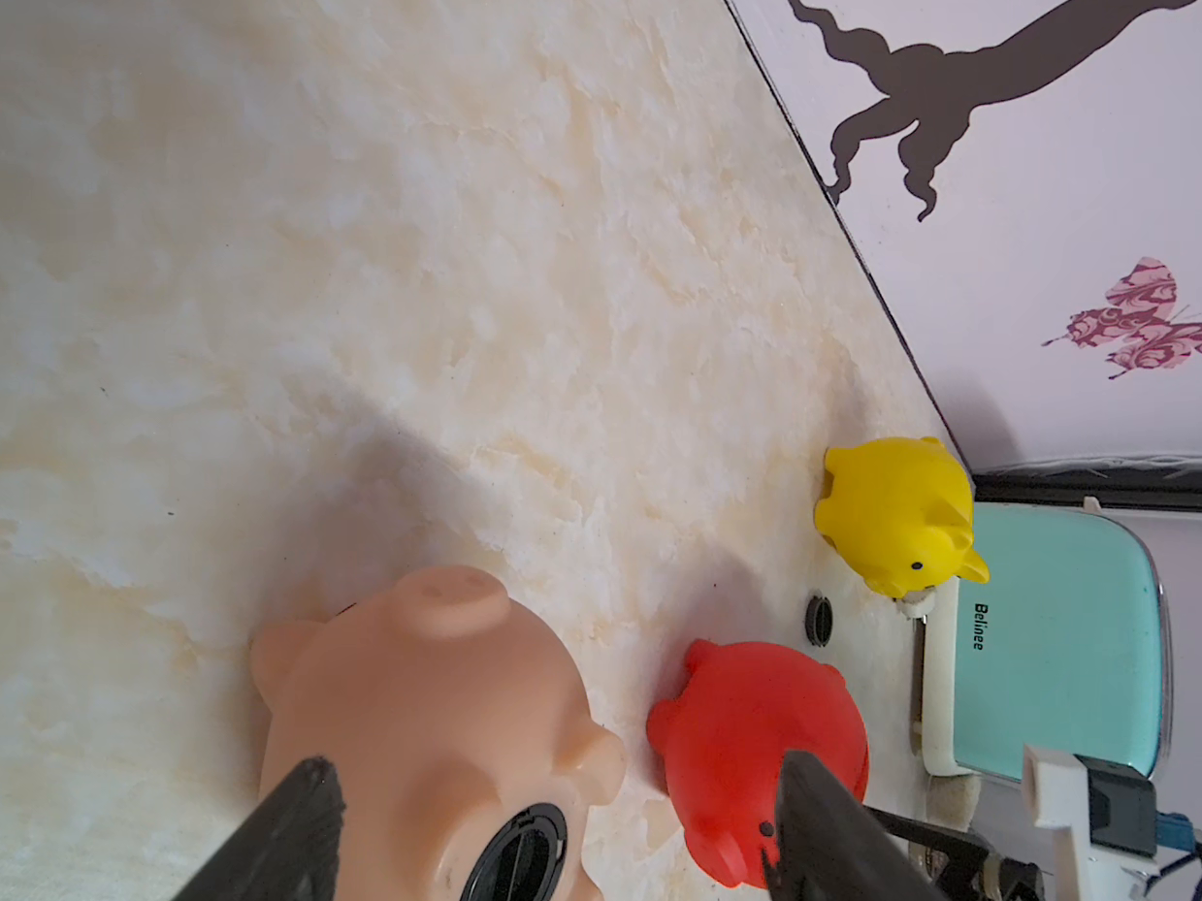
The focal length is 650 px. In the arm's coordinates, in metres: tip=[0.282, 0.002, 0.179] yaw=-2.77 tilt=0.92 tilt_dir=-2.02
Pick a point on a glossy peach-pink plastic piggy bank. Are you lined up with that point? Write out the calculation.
Glossy peach-pink plastic piggy bank: at (430, 690)
Going straight down, the gripper lands at: (199, 629)
Error right in the picture ≈ 0.033 m
Error up in the picture ≈ -0.008 m
Picture right, in the arm's axes = (cos(yaw), sin(yaw)) = (cos(-2.77), sin(-2.77)) = (-0.932, -0.363)
Picture up, in the arm's axes = (-sin(yaw), cos(yaw)) = (0.363, -0.932)
Move = error right × picture right + error up × picture up = 0.033 × (-0.932, -0.363) + (-0.008) × (0.363, -0.932) = (-0.034, -0.005) m
Target = tip + move = (0.282, 0.002) + (-0.034, -0.005) = (0.248, -0.003) m
Length of the move = √((-0.034)² + (-0.005)²) = 0.034 m
Lined up (within 0.02 m)? 0.034 ≥ 0.02, so no
